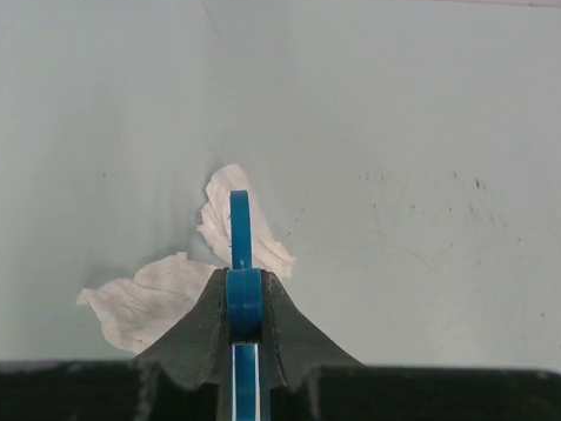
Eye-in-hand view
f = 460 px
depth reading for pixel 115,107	16.6 inches
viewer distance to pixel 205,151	16.3 inches
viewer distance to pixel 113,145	15.9 inches
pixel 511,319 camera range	15.3 inches
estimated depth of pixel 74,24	18.0 inches
